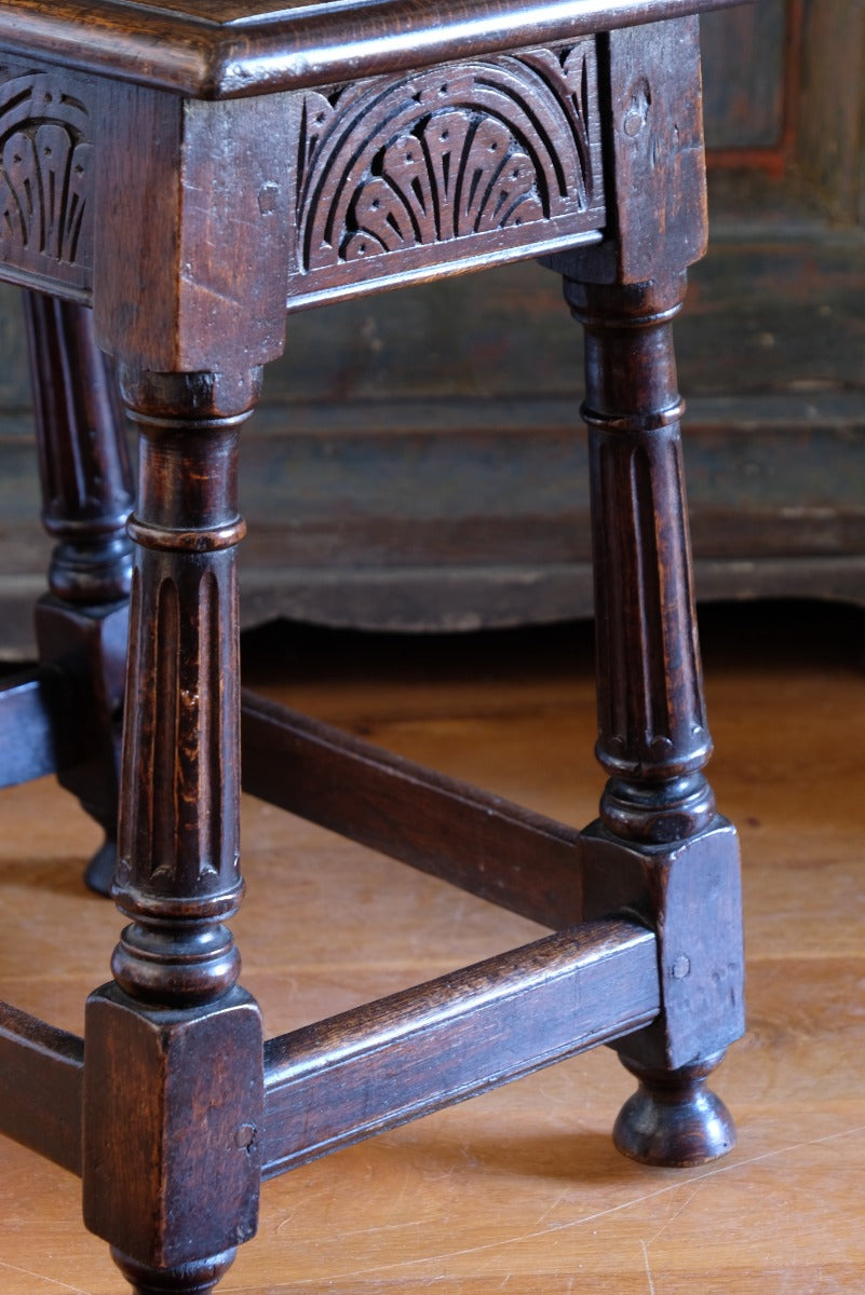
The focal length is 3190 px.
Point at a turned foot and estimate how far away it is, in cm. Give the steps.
Position in the image: (674, 1116)
Opposite edges: (616, 1122), (728, 1113)
Apparent span = √((728 - 616)² + (1122 - 1113)²) = 112 px
Real span ≈ 5.4 cm
Distance from the camera = focal length · real span / apparent span = 3190 · 5.4 / 112 = 153.8 cm
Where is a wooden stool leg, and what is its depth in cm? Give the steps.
Position in the image: (657, 727)
Opposite edges: (624, 287), (689, 1161)
Apparent span = √((689 - 624)² + (1161 - 287)²) = 876 px
Real span ≈ 40.4 cm
Distance from the camera = focal length · real span / apparent span = 3190 · 40.4 / 876 = 147.1 cm
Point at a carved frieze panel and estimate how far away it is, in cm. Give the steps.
Position in the image: (446, 166)
Opposite edges: (298, 218), (596, 114)
Apparent span = √((596 - 298)² + (218 - 114)²) = 316 px
Real span ≈ 12.8 cm
Distance from the camera = focal length · real span / apparent span = 3190 · 12.8 / 316 = 129.2 cm
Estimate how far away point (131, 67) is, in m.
1.22
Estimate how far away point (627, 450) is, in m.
1.44
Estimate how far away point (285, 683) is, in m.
2.15
